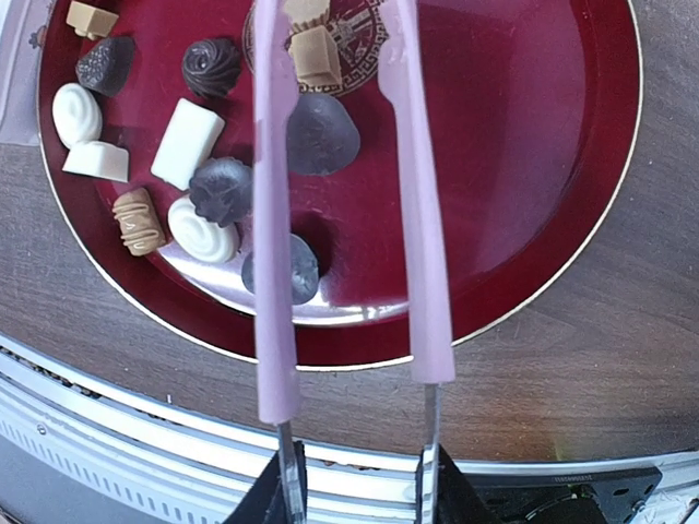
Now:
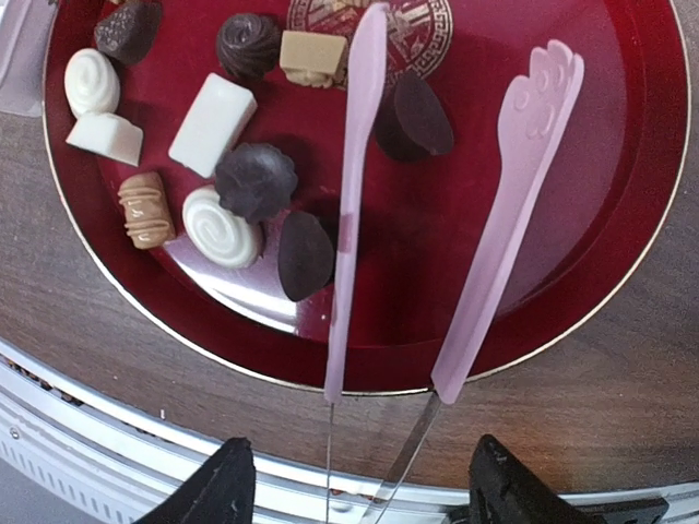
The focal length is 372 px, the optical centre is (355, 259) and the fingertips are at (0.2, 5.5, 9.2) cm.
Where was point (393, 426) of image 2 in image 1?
[371, 399]
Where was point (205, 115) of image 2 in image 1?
[178, 136]
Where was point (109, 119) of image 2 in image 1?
[96, 146]
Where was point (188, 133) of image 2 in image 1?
[165, 153]
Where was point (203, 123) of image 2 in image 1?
[177, 143]
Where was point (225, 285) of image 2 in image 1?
[211, 279]
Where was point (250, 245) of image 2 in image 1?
[227, 243]
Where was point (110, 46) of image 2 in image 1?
[90, 82]
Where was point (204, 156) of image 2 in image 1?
[180, 172]
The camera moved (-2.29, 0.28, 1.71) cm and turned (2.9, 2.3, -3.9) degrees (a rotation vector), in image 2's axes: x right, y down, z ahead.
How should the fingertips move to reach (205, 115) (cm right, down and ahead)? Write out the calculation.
Same point in image 1: (178, 136)
Lens distortion: too large to triangulate
Depth by eye ≈ 12.5 cm
Right of the camera ≈ -5.6 cm
Down from the camera ≈ -5.4 cm
From the fingertips = (right, down, depth) - fingertips = (-5.6, -5.4, 12.5) - (0.2, 5.5, 9.2) = (-5.8, -10.9, 3.3) cm
Is that point where the fingertips would close? no
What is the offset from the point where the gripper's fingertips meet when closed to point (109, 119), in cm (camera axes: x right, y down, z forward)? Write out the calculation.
Same point in image 1: (96, 146)
Lens distortion: too large to triangulate
Depth by eye ≈ 12.0 cm
Right of the camera ≈ -9.9 cm
Down from the camera ≈ -5.7 cm
From the fingertips = (right, down, depth) - fingertips = (-9.9, -5.7, 12.0) - (0.2, 5.5, 9.2) = (-10.1, -11.2, 2.8) cm
Is that point where the fingertips would close? no
